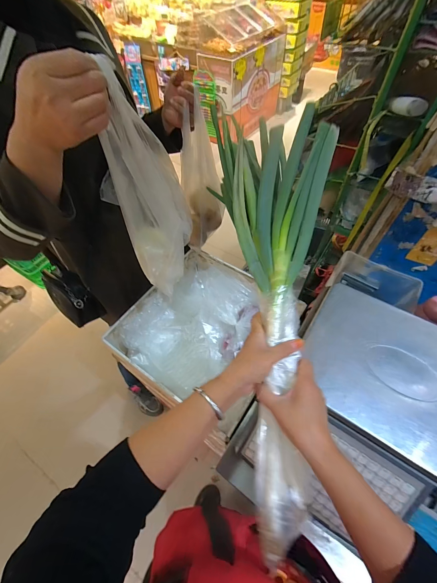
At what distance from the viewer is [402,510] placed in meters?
0.40

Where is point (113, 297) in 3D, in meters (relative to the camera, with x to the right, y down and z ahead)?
(-0.310, 0.017, 0.758)

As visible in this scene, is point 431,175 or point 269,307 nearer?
point 269,307

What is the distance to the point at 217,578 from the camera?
0.835ft

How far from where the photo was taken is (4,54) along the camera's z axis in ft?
1.28

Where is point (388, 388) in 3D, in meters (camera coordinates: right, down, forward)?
(0.295, 0.169, 0.447)

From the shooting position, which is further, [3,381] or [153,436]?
[3,381]

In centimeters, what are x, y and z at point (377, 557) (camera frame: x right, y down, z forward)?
(15.1, 25.2, 24.5)

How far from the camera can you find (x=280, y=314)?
37.6 cm

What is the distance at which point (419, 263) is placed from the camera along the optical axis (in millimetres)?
625

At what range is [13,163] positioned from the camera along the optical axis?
1.143 ft

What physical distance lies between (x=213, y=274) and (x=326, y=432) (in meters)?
0.59

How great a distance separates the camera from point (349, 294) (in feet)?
1.76

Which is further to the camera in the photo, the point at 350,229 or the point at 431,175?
the point at 350,229

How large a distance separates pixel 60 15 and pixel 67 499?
2.490ft

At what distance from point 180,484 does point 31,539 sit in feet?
3.85

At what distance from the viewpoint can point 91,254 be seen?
64.3cm

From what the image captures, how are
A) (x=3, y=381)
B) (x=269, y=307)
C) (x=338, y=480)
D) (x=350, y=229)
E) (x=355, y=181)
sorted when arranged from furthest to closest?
1. (x=3, y=381)
2. (x=350, y=229)
3. (x=355, y=181)
4. (x=269, y=307)
5. (x=338, y=480)

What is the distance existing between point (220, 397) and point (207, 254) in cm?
58.2

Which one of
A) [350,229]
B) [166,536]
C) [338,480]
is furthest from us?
[350,229]

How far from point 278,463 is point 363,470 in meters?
0.18

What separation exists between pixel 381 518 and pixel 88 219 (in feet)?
2.25

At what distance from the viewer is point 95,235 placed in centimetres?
62.1
